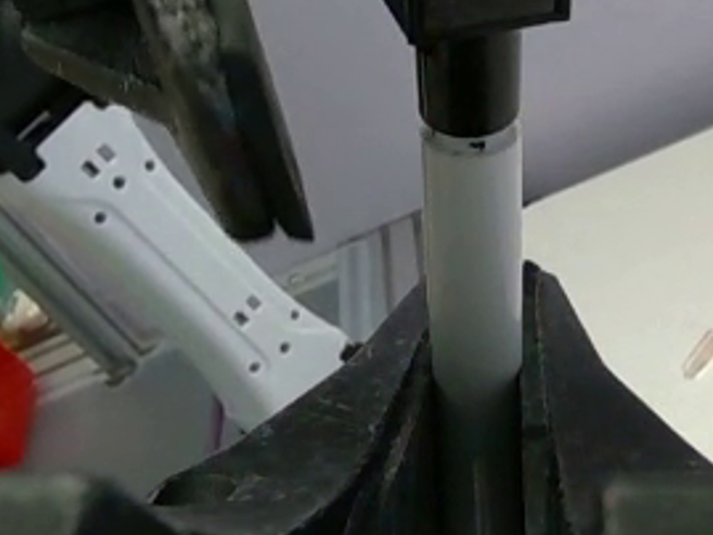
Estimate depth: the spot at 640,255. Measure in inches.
29.0 inches
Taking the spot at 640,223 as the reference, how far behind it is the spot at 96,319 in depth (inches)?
6.1 inches
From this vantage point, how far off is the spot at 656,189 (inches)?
30.4 inches
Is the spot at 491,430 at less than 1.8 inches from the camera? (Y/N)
N
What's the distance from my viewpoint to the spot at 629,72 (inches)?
31.9 inches
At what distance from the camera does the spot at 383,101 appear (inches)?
32.5 inches
